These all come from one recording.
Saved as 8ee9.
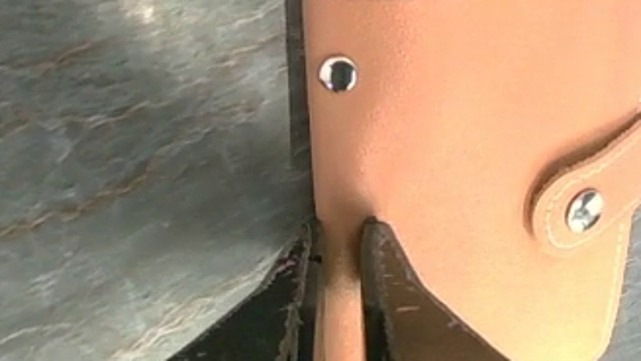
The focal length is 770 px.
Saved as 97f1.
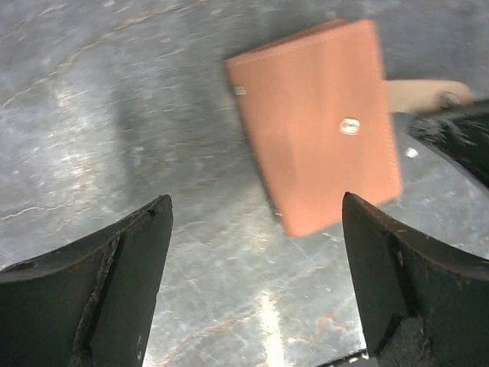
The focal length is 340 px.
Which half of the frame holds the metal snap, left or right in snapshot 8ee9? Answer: right
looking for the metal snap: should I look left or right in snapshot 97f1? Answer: right
